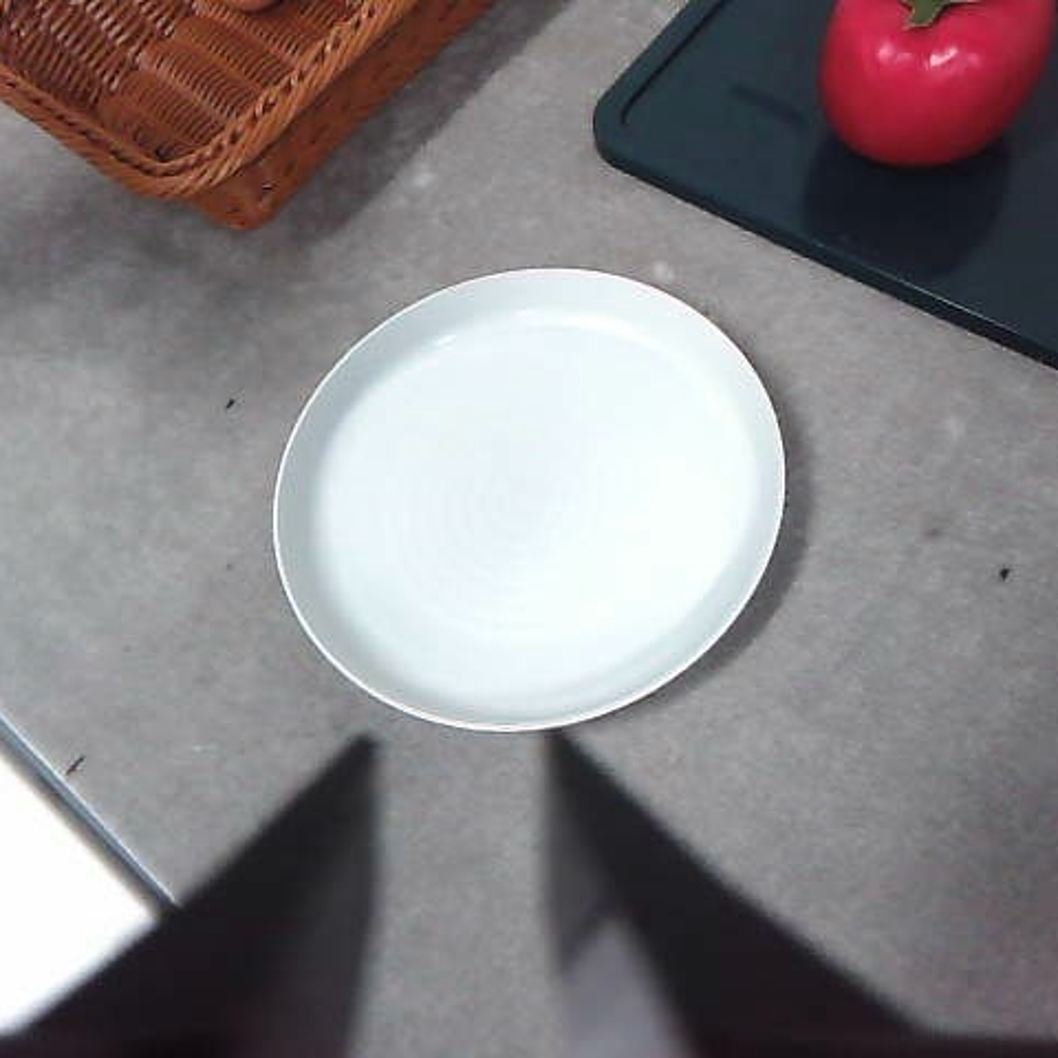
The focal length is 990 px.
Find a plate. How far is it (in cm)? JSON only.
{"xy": [534, 474], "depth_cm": 37.4}
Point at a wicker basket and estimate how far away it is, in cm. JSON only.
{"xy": [210, 104], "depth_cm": 50.5}
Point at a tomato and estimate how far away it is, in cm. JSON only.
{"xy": [926, 78], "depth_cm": 34.1}
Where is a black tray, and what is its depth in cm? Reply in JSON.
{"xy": [1015, 241], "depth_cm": 36.6}
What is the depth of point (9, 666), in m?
0.399
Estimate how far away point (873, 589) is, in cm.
33.0
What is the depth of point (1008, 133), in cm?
38.7
